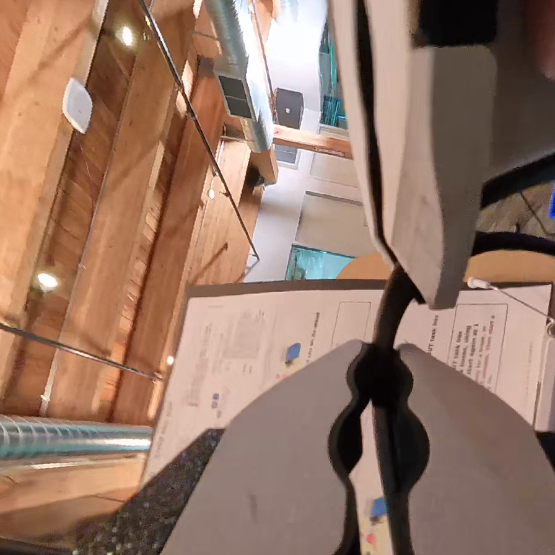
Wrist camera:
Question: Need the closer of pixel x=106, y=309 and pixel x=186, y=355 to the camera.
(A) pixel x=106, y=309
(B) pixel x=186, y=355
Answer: (B) pixel x=186, y=355

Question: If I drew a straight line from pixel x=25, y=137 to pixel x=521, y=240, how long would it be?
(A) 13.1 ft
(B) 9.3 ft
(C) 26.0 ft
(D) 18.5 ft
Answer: (A) 13.1 ft

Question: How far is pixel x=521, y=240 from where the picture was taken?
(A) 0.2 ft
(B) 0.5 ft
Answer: (B) 0.5 ft

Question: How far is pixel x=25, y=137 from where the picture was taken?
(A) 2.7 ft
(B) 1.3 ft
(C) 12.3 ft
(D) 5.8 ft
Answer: (C) 12.3 ft

